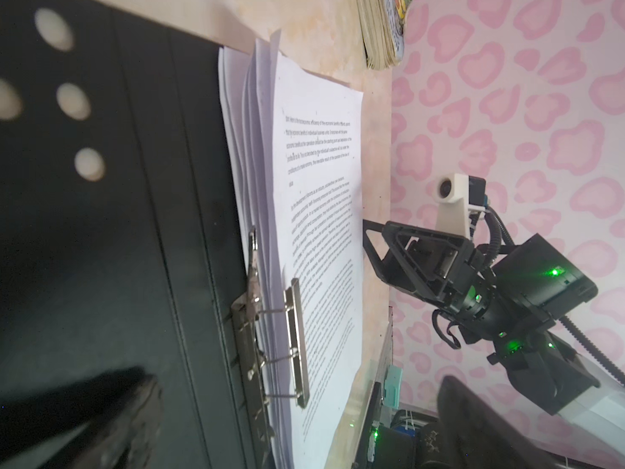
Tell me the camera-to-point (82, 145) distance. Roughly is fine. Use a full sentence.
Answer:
Point (82, 145) appears at a camera distance of 7 cm.
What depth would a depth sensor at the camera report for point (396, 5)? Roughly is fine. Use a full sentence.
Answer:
In this image, the depth of point (396, 5) is roughly 37 cm.
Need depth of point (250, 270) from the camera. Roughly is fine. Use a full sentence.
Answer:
From where the picture was taken, point (250, 270) is about 14 cm away.
